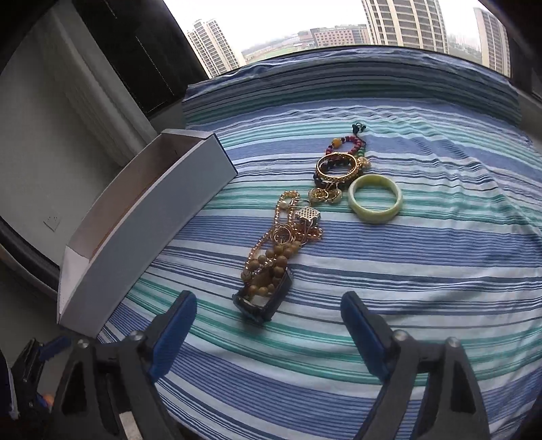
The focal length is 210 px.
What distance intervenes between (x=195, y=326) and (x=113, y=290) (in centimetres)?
20.0

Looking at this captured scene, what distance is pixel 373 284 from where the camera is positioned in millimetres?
199

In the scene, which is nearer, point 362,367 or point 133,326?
point 362,367

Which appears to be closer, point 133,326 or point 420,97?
point 133,326

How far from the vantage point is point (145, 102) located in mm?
786

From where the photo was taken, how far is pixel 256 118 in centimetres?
52.4

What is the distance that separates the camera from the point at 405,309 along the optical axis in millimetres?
169

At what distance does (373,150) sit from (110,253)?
0.476 metres

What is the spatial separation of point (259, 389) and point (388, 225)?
242 mm

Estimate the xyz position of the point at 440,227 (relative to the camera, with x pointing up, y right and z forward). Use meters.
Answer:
(0.008, 0.216, 0.196)

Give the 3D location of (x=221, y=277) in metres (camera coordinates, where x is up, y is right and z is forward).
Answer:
(-0.058, -0.063, 0.275)

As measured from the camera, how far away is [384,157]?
0.288 metres

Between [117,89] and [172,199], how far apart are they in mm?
760

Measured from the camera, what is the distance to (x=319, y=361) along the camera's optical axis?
0.176 meters

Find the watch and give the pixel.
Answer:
[264, 299]

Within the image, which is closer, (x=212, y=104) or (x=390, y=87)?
(x=390, y=87)

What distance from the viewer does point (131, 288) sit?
32.8 centimetres

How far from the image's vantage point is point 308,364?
0.178m
